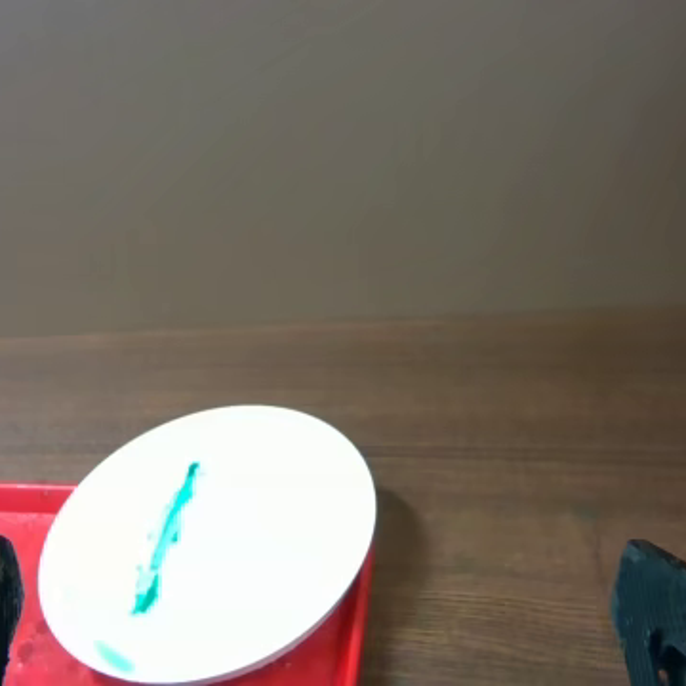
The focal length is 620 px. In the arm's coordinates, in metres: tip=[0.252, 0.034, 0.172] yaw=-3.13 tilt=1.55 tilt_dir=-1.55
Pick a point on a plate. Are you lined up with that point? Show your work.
Plate: pixel (210, 540)
Going straight down, the gripper lands: below the picture
Gap right in the picture ≈ -0.083 m
Gap up in the picture ≈ 0.194 m
Picture right, in the arm's axes = (cos(yaw), sin(yaw)) = (cos(-3.13), sin(-3.13)) = (-1.000, -0.012)
Picture up, in the arm's axes = (-sin(yaw), cos(yaw)) = (0.012, -1.000)
Move = gap right · picture right + gap up · picture up = -0.083 · (-1.000, -0.012) + 0.194 · (0.012, -1.000) = (0.085, -0.193) m
New position = tip + move = (0.252, 0.034) + (0.085, -0.193) = (0.337, -0.159) m
Distance to move = √(0.085² + (-0.193)²) = 0.211 m
Lined up (within 0.02 m)? 0.211 ≥ 0.02, so no
